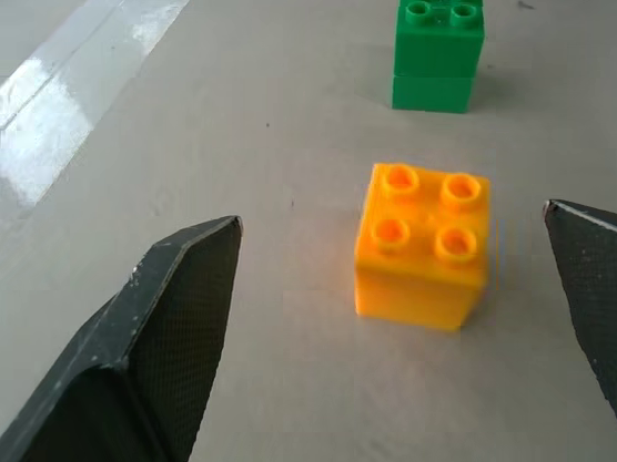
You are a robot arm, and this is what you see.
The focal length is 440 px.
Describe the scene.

A yellow-orange toy block with four studs on top sits on a grey surface between two black gripper fingers. Behind it are green toy blocks that look stacked, partly cut off by the top of the picture. A shiny, light-coloured strip crosses the upper left corner.

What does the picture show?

It shows a black gripper's fingers on either side of a yellow-orange toy block on a grey surface, with green blocks behind.

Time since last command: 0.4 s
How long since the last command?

0.4 seconds

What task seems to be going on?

The gripper seems to be lining up to grasp a yellow-orange toy block.

